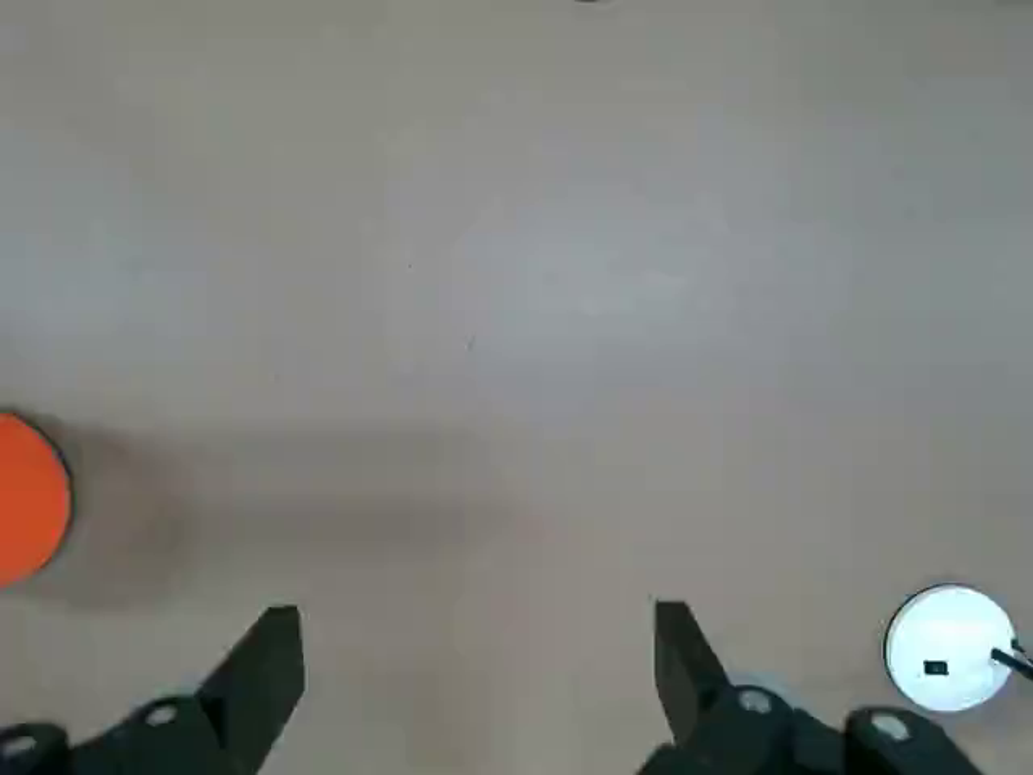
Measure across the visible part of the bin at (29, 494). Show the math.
Actual span: about 14.4 cm
Edge pixels: (37, 430), (37, 572)
Apparent span = 572 - 430 = 142 px
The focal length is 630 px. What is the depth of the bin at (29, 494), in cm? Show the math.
Depth = focal length * actual span / apparent span = 630 * 14.4 / 142 = 63.9 cm
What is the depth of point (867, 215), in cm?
63.5
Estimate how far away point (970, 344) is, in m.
0.65
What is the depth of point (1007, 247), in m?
0.64
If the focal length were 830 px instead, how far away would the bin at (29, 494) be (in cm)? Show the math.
Depth = focal length * actual span / apparent span = 830 * 14.4 / 142 = 84.2 cm
